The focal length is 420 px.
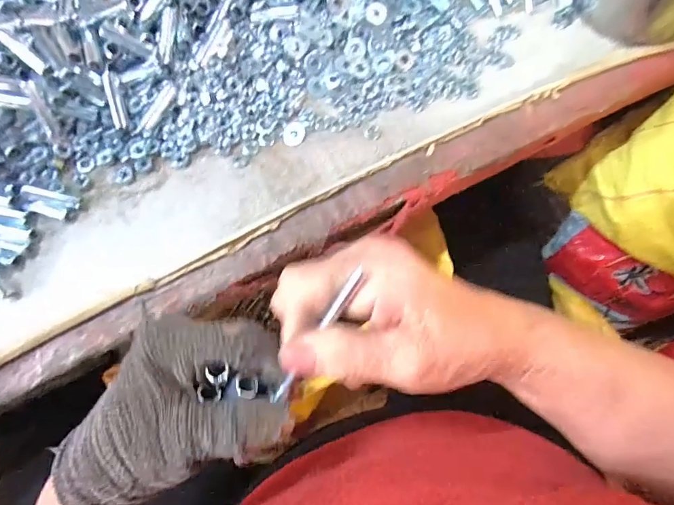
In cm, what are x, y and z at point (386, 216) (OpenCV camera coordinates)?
(4.2, -3.1, 35.6)

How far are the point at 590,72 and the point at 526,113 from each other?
69 millimetres

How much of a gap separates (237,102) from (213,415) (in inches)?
10.53

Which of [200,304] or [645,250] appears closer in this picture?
[200,304]

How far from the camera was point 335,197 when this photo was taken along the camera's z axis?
0.351m

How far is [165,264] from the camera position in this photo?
1.087 ft

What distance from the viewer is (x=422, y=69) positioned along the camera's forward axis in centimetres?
37.2

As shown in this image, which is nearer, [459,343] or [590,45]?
[459,343]

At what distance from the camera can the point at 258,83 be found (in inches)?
14.41

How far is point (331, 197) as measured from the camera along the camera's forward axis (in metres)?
0.350

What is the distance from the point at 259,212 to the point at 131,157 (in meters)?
0.119

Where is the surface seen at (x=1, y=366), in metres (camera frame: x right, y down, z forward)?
(-0.251, 0.085, 0.309)

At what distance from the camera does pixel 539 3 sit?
390 mm

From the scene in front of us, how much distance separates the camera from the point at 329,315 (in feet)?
0.622

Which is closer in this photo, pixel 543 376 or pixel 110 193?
pixel 543 376

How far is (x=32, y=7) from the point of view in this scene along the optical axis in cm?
33.8

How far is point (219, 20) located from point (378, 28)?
0.137 m

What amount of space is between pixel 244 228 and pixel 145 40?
0.577 ft

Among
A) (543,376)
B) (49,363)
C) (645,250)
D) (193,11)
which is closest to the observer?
(543,376)

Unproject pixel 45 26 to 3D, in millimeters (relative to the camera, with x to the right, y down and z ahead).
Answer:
(-233, -181, 331)

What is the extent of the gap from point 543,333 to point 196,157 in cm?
29.4

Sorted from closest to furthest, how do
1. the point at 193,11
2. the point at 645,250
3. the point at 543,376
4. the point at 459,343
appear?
the point at 459,343 → the point at 543,376 → the point at 193,11 → the point at 645,250

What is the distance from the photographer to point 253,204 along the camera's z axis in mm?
344
